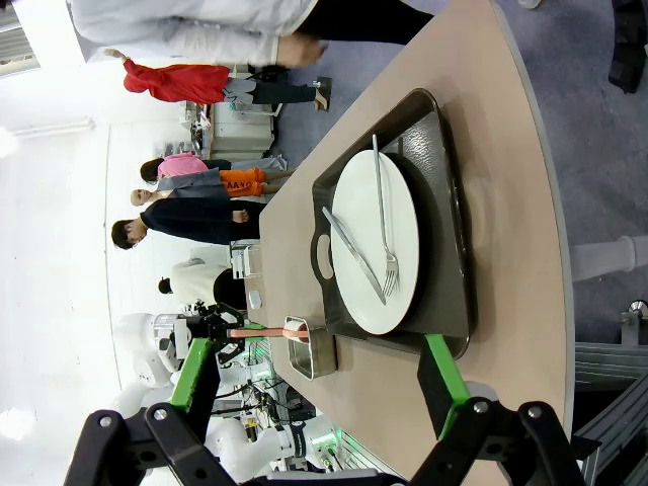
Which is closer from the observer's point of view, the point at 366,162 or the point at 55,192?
the point at 366,162

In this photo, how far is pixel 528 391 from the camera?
11.10 inches

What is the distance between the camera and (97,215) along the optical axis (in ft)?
14.501

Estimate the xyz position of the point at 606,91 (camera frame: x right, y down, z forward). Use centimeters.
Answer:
(84.2, -47.1, 78.9)

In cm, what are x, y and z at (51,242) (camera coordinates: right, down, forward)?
(-374.0, -9.4, 403.1)

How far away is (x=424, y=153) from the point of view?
0.410 metres

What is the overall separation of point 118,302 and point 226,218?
302.3 cm

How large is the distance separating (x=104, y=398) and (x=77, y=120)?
4058 mm

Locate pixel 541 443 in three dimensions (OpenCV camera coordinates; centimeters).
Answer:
(5.9, 5.3, 7.8)

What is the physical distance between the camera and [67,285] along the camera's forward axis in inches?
160.08

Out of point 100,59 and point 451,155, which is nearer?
point 451,155

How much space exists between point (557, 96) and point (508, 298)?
1.040 metres

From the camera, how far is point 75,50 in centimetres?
305.5

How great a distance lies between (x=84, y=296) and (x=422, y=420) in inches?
198.12

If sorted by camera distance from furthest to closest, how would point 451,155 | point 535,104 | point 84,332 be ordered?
point 84,332, point 451,155, point 535,104

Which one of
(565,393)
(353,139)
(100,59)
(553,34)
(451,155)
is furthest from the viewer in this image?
(100,59)

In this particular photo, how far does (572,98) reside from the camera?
0.911m

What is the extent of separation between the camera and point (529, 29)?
1001mm

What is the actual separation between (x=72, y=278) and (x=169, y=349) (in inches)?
182.42

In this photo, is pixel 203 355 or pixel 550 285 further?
pixel 550 285

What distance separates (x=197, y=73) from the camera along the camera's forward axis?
2293mm

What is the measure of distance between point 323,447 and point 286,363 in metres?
0.309

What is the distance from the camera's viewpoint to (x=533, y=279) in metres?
0.281
